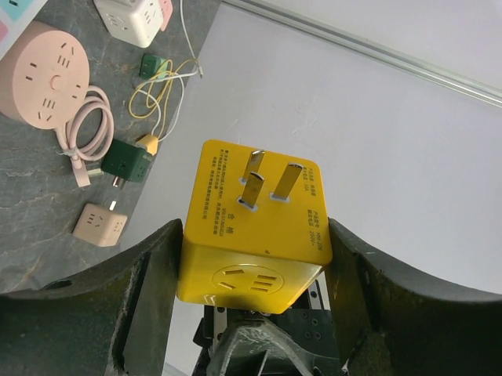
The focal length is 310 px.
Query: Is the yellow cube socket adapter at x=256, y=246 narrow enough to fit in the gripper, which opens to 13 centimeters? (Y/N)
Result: Y
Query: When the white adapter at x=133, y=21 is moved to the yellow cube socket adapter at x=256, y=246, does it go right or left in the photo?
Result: right
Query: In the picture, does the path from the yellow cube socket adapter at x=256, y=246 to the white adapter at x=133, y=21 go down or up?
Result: up
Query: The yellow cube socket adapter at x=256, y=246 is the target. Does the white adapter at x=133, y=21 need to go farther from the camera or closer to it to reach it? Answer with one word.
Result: closer
